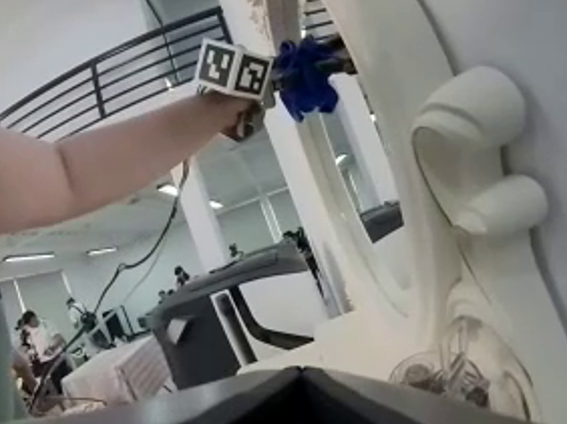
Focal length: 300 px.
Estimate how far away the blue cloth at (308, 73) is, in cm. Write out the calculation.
True span ≈ 11.9 cm
Edges: (300, 46), (320, 111)
Span in pixels = √((320 - 300)² + (111 - 46)²) = 68 px
Depth = focal length · true span / span in pixels = 300 · 11.9 / 68 = 52.5 cm
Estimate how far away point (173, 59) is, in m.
3.080
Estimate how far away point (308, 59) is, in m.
0.482
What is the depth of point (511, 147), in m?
0.148
